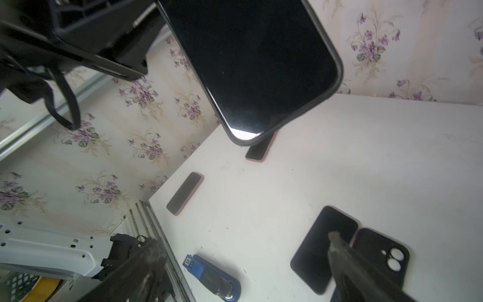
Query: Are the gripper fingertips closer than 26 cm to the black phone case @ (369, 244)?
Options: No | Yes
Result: No
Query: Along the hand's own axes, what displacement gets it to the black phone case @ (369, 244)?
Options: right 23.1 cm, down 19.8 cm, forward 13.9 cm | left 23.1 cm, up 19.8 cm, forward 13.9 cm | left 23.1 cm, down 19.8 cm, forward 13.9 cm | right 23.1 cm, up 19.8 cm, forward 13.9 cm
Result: right 23.1 cm, down 19.8 cm, forward 13.9 cm
